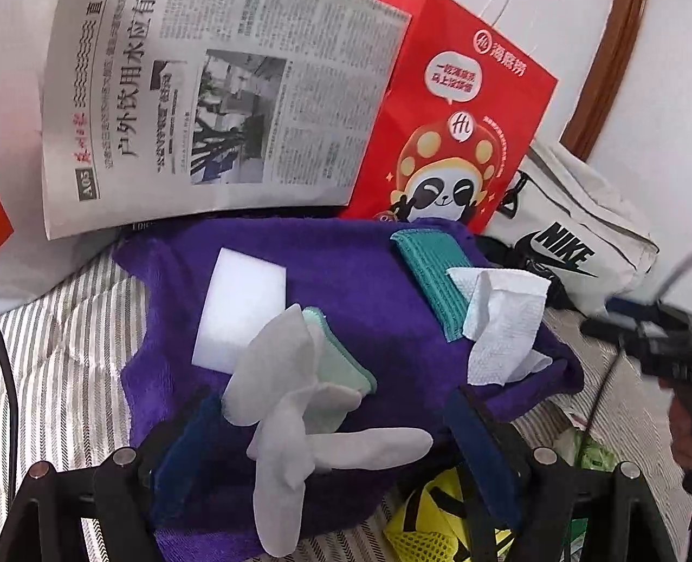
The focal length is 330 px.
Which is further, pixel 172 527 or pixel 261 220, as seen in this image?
pixel 261 220

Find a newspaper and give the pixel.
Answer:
[210,91]

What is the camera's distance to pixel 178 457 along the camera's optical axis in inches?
2.76

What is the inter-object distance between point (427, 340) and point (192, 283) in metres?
0.192

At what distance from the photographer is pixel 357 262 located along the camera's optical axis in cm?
31.9

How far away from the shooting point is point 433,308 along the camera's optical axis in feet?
0.958

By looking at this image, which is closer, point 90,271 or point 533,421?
point 90,271

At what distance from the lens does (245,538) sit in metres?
0.111

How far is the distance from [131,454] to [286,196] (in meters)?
0.245

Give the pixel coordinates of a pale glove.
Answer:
(297,421)

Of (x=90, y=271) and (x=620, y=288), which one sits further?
(x=620, y=288)

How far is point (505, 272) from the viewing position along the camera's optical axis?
0.267 meters

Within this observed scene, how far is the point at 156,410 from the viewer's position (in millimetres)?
131

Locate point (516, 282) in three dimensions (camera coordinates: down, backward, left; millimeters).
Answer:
(0, -259, -146)

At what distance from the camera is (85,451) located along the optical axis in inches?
4.87

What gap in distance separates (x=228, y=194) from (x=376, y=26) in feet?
0.610

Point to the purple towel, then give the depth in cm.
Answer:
(356, 269), 31.0 cm

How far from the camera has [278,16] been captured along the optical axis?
7.08 inches

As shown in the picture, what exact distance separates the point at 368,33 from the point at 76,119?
0.726ft

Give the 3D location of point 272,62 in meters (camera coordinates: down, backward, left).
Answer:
(-0.162, -0.202, 0.052)
